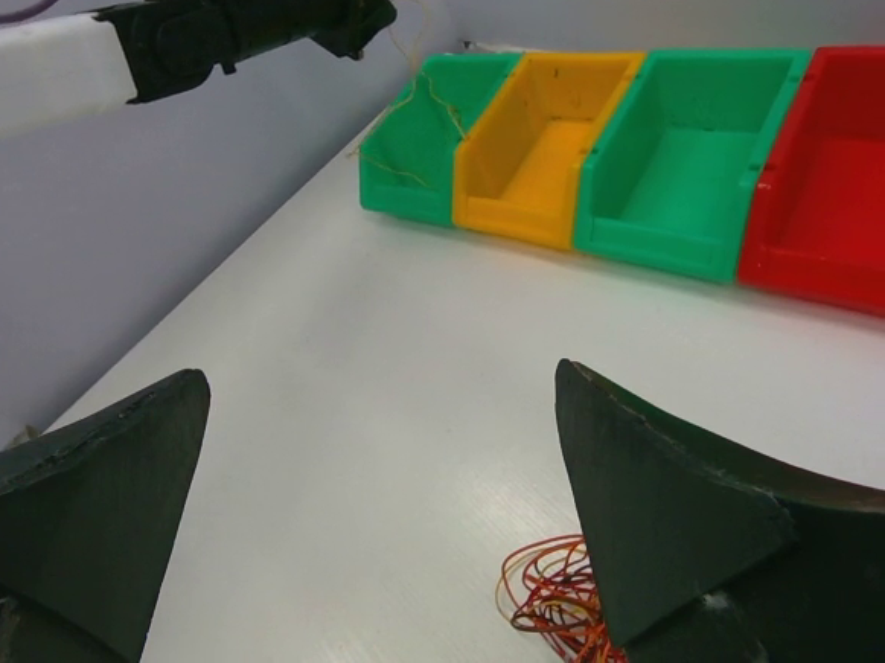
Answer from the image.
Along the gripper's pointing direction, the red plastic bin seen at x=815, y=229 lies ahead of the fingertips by 9.2in.
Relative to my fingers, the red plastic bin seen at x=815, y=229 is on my right.
